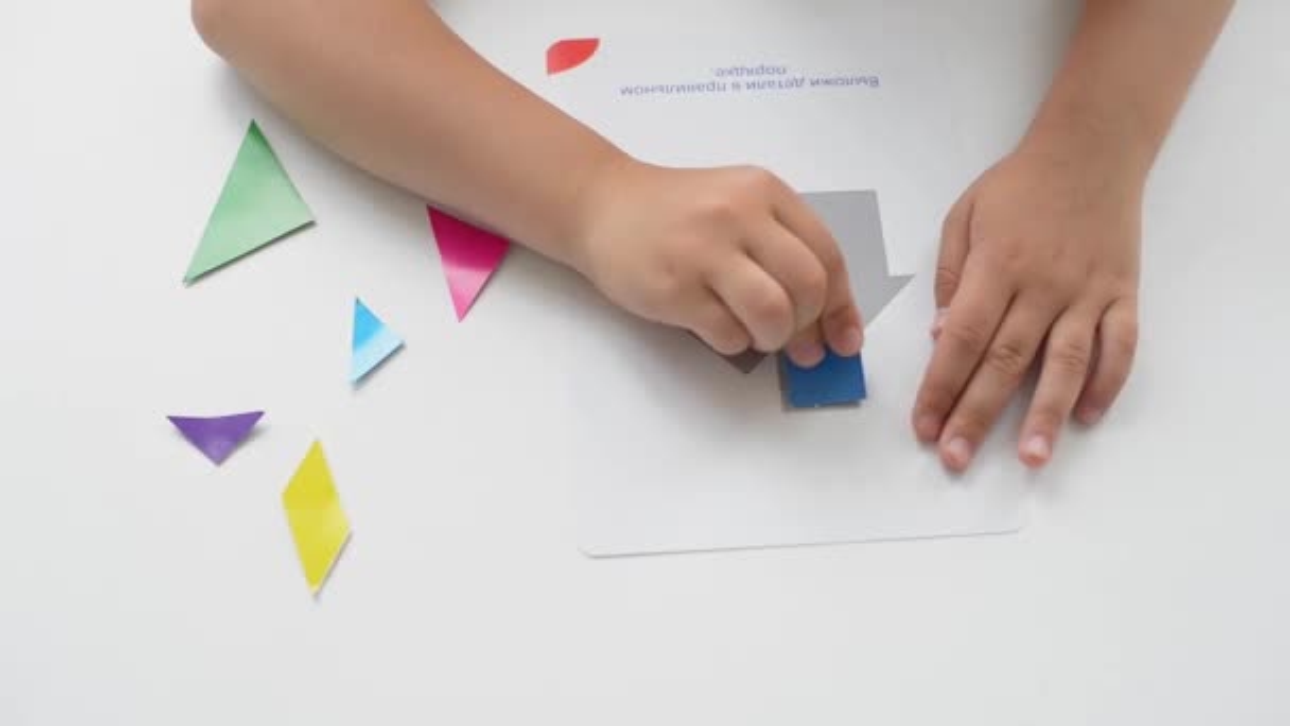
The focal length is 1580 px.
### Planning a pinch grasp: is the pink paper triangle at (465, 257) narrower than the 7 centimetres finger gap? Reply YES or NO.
YES

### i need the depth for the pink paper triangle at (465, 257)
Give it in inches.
Approx. 23.6 inches

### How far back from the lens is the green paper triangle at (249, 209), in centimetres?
Approx. 60.8 centimetres

